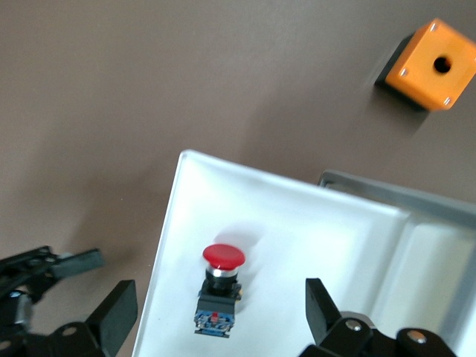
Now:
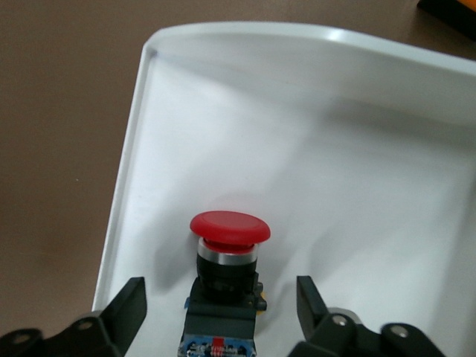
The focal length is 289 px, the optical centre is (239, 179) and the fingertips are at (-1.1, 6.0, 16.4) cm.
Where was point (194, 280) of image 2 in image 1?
[203, 281]
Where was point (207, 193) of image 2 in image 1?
[214, 231]
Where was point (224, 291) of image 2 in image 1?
[219, 289]
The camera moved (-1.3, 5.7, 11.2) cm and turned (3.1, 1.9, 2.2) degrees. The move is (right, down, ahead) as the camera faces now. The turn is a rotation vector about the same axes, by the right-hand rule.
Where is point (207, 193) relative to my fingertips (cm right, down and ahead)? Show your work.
Match in image 1: (214, 231)
Lens distortion: small
Corrected for the turn = (214, 231) rotated by (-3.1, -1.9, -2.2) degrees = (206, 249)
Shift in y = 249 - 193 = 56 px
Pixels from centre = 249 - 179 = 70 px
Depth = (focal length × move down - pixels from centre × move ahead) / shift = (289 × 5.7 - 70 × 11.2) / 56 = (1647.3 - 784) / 56 = 863.3 / 56 = 15.4 cm
Right of the camera = (x - centre x) × depth / focal length = (207 - 239) × 15.4 / 289 = -1.7 cm
Down from the camera = (y - centre y) × depth / focal length = (193 - 179) × 15.4 / 289 = 0.7 cm
Offset = (right, down, depth) - fingertips = (-1.7, 0.7, 15.4) - (-1.1, 6.0, 16.4) = (-0.6, -5.3, -1.0) cm
Between the fingers? no
